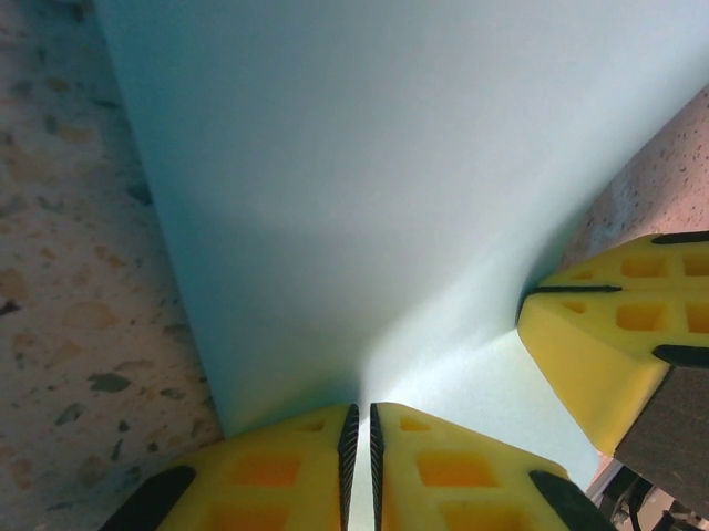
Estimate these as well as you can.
point (671, 483) or point (178, 458) nearer camera: point (178, 458)
point (687, 180) depth: 168 mm
est. distance point (499, 65) to point (521, 89): 9 mm
sensor-to-point (442, 152) distance: 77 mm
